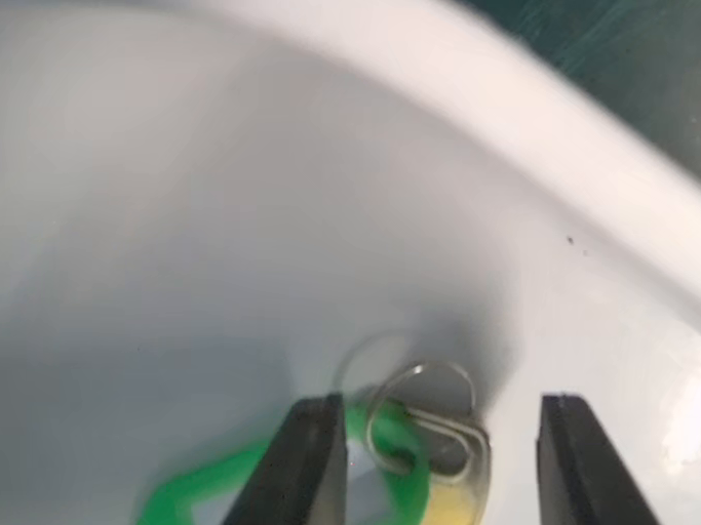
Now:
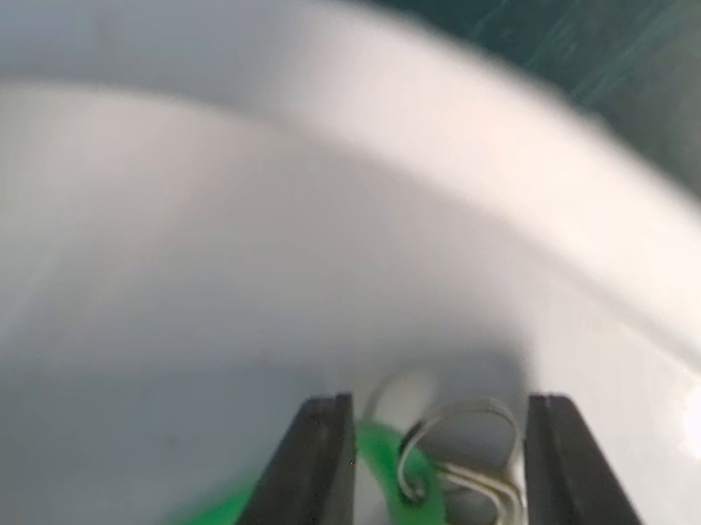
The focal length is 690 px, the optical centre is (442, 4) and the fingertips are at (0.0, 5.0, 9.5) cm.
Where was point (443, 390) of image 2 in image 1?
[418, 348]
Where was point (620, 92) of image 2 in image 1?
[583, 71]
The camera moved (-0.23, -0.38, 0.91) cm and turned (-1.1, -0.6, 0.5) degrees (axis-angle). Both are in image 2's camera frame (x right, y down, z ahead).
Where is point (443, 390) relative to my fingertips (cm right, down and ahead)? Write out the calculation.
Match in image 1: (418, 348)
Lens distortion: small
Corrected for the turn = (418, 348) rotated by (1.1, 0.6, -0.5) degrees = (428, 332)
Disparity in y = 332 - 390 = -58 px
Pixels from centre = 332 - 4 = 328 px
Depth = (focal length * move down - pixels from centre * move ahead) / disparity = (690 * (-0.38) - 328 * 0.91) / (-58) = (-262.2 - 298.48) / (-58) = -560.68 / (-58) = 9.7 cm
Right of the camera ≈ 0.0 cm
Down from the camera ≈ 5.0 cm
Offset = (right, down, depth) - fingertips = (0.0, 5.0, 9.7) - (0.0, 5.0, 9.5) = (0.0, 0.0, 0.2) cm
Between the fingers? yes
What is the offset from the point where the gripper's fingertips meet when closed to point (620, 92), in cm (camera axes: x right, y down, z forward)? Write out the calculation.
Match in image 1: (583, 71)
Lens distortion: small
Corrected for the turn = (583, 71) rotated by (1.1, 0.6, -0.5) degrees = (591, 57)
Disparity in y = 57 - 92 = -35 px
Pixels from centre = 57 - 4 = 53 px
Depth = (focal length * move down - pixels from centre * move ahead) / disparity = (690 * (-0.38) - 53 * 0.91) / (-35) = (-262.2 - 48.23) / (-35) = -310.43 / (-35) = 8.9 cm
Right of the camera = (x - centre x) * depth / focal length = (620 - 442) * 8.9 / 690 = 2.3 cm
Down from the camera = (y - centre y) * depth / focal length = (92 - 4) * 8.9 / 690 = 1.1 cm
Offset = (right, down, depth) - fingertips = (2.3, 1.1, 8.9) - (0.0, 5.0, 9.5) = (2.3, -3.9, -0.6) cm
Between the fingers? no
